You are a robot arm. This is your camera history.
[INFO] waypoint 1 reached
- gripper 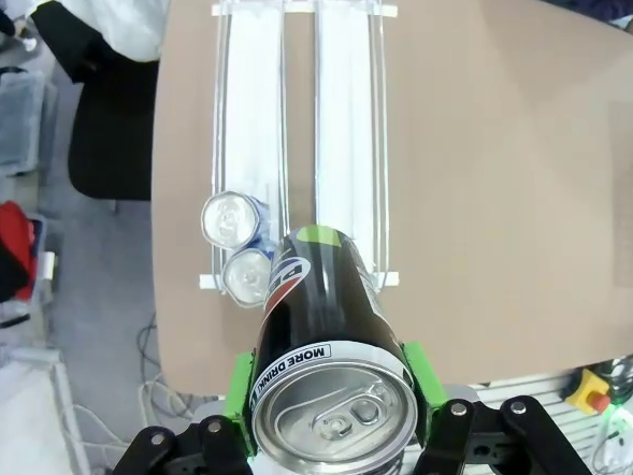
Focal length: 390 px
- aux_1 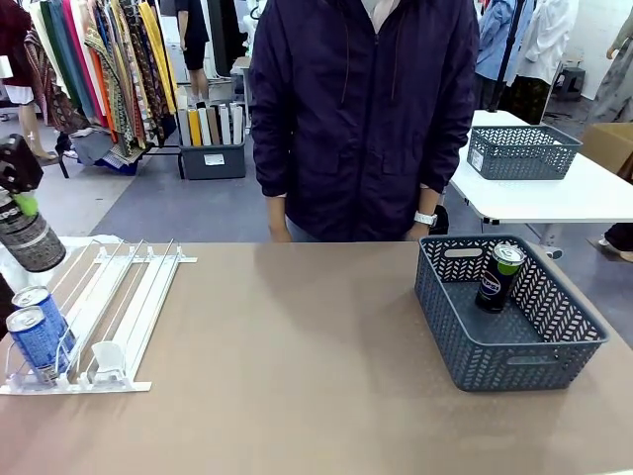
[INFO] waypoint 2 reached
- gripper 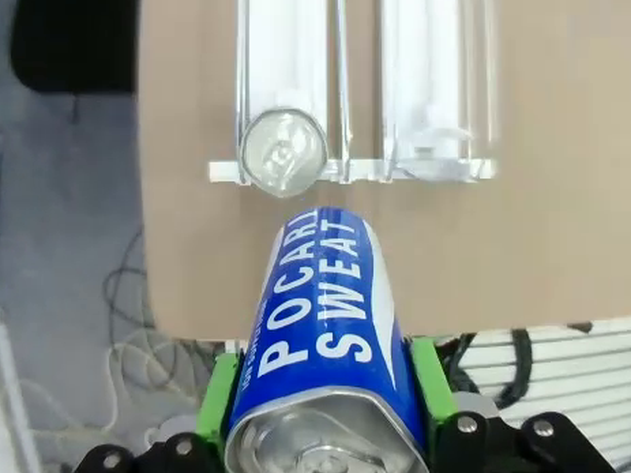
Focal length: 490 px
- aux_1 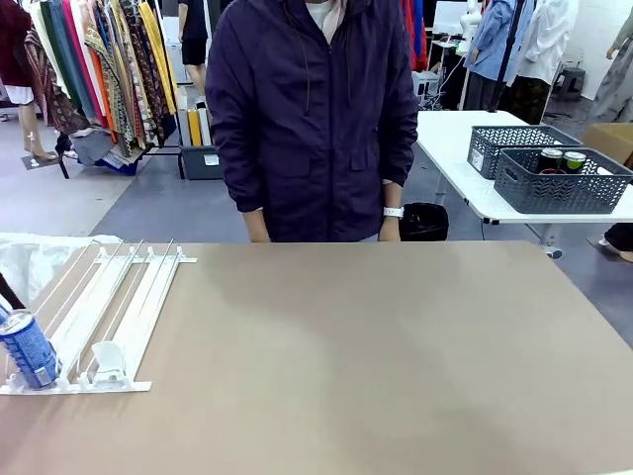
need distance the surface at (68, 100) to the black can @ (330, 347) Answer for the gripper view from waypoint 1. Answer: ~1709 millimeters
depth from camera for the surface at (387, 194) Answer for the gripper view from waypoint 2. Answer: I'd say 433 millimeters.
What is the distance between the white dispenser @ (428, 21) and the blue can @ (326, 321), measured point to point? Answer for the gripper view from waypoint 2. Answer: That's roughly 357 millimeters.
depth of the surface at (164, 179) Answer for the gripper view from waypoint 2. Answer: The surface at (164, 179) sits about 424 millimeters away.
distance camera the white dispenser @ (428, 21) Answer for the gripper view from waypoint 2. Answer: Estimated at 397 millimeters.
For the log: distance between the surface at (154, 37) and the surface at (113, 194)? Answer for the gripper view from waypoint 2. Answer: It comes to 1009 millimeters.
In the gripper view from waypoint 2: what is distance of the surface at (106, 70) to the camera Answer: The surface at (106, 70) sits about 868 millimeters away.
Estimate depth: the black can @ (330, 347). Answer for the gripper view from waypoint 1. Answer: About 110 millimeters from the camera.
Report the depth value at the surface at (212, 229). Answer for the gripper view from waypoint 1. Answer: It's roughly 334 millimeters from the lens.
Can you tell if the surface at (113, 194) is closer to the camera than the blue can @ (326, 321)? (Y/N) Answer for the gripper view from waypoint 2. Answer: N.
